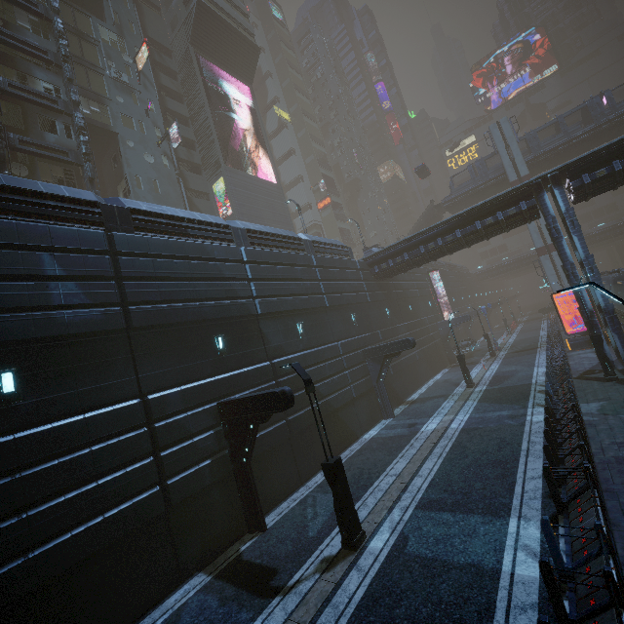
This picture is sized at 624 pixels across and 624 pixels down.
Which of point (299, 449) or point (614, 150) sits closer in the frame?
point (299, 449)

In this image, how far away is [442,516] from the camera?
9.44 m

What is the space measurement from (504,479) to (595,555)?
472 centimetres

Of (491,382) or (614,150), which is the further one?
(491,382)

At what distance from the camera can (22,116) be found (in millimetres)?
21516

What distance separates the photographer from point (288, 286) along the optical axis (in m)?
17.8

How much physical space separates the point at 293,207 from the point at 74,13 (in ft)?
133

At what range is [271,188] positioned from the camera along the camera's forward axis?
127 feet

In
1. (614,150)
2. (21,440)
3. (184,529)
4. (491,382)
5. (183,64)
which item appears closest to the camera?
(21,440)

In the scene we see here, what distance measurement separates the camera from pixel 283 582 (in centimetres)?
859

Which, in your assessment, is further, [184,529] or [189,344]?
[189,344]

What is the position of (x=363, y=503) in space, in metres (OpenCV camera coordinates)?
(1.88, 7.02, 11.44)

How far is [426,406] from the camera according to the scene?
2164 centimetres

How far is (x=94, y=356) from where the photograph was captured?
9.81m

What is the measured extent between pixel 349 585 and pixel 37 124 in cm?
3197

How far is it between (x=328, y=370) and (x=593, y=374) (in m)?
15.4

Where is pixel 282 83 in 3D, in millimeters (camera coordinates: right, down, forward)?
(-6344, -48778, 66562)

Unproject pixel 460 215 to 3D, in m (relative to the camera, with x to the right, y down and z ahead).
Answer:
(10.41, -6.72, 21.84)

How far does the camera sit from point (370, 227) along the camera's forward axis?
7562cm

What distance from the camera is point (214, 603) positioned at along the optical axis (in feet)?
28.1

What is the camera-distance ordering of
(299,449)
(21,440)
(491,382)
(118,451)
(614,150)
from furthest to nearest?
(491,382) > (614,150) > (299,449) > (118,451) > (21,440)

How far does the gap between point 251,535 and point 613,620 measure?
10.2m

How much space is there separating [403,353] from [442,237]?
999 centimetres
